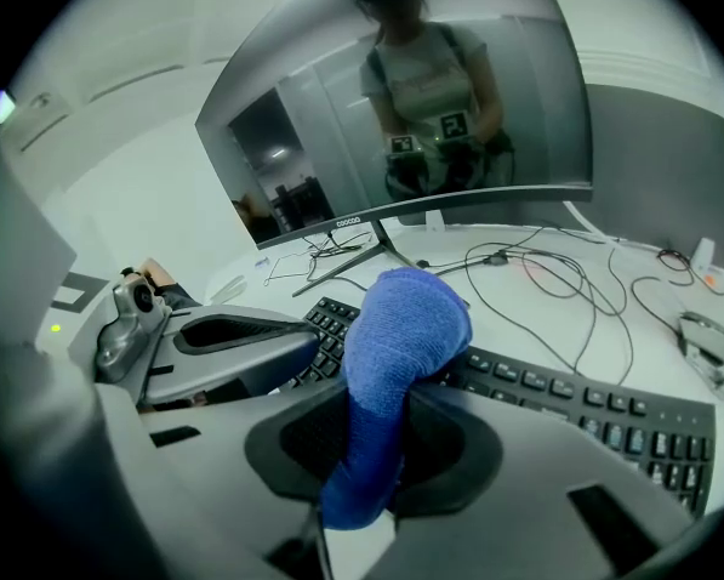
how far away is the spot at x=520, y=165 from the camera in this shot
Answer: around 12.3 centimeters
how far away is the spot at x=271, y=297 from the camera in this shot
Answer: around 42.3 centimeters
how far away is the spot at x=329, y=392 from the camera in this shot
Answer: around 8.7 centimeters
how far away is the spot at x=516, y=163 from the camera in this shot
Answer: around 12.5 centimeters
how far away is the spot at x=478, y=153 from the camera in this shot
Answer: around 14.1 centimeters
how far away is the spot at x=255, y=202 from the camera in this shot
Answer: around 33.8 centimeters
